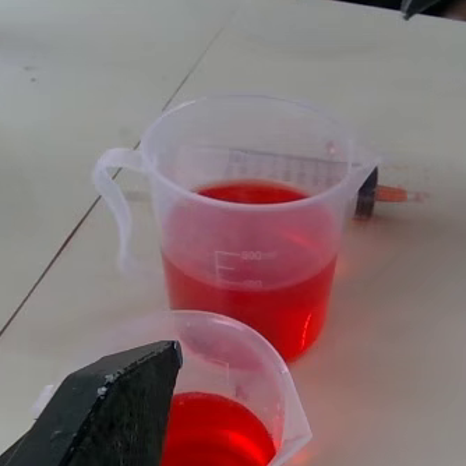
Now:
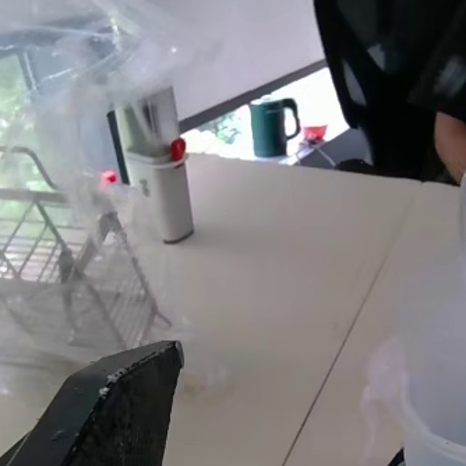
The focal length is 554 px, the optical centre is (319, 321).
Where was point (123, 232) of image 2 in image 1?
out of view
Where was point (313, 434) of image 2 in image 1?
[79, 249]
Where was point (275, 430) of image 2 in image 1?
[30, 246]
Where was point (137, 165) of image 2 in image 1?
out of view
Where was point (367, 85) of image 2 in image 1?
out of view
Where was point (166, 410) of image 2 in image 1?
on the gripper
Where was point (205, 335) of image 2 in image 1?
out of view
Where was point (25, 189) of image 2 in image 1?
out of view
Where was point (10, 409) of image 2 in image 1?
out of view
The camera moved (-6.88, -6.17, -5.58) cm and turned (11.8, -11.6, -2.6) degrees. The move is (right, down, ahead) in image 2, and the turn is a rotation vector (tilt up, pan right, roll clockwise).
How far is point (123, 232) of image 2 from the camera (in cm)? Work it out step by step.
In image 1: out of view, so can't triangulate
Depth by eye ≈ 39.8 cm
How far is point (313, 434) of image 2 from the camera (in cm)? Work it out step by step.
In image 1: (79, 249)
Lens distortion: small
Without the rotation = (79, 249) rotated by (-11.8, 11.6, 2.6) degrees = (205, 357)
Parallax in x = 205 - 313 = -108 px
Pixels from centre = 205 - 319 = -114 px
Depth = (focal length · move right - pixels from centre · move ahead) / parallax = (554 · (-6.88) - (-114) · (-5.58)) / (-108) = (-3811.52 - 636.12) / (-108) = -4447.64 / (-108) = 41.2 cm
